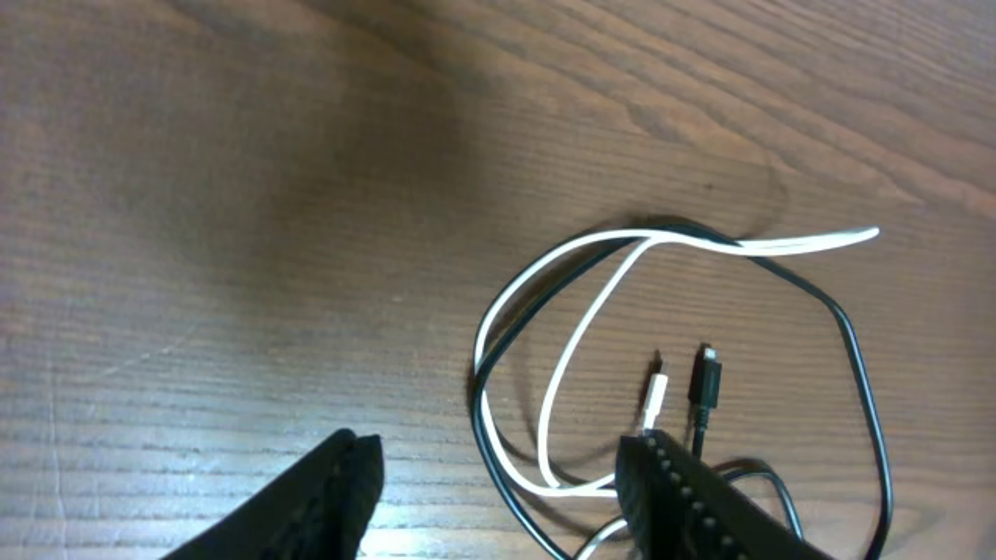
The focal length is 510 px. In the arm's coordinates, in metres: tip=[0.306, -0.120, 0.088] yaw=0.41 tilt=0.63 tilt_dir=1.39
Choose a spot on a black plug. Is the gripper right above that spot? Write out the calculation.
Black plug: at (707, 372)
Going straight down, the gripper lands at: (398, 385)
Error right in the picture ≈ 0.138 m
Error up in the picture ≈ 0.000 m
Picture right, in the arm's axes = (cos(yaw), sin(yaw)) = (cos(0.41), sin(0.41)) = (0.917, 0.399)
Picture up, in the arm's axes = (-sin(yaw), cos(yaw)) = (-0.399, 0.917)
Move = error right * picture right + error up * picture up = 0.138 * (0.917, 0.399) + 0.000 * (-0.399, 0.917) = (0.127, 0.055) m
Goal = tip + move = (0.306, -0.120) + (0.127, 0.055) = (0.433, -0.065) m
Distance to move = sqrt(0.127^2 + 0.055^2) = 0.138 m
Lined up (within 0.02 m)? 0.138 >= 0.02, so no
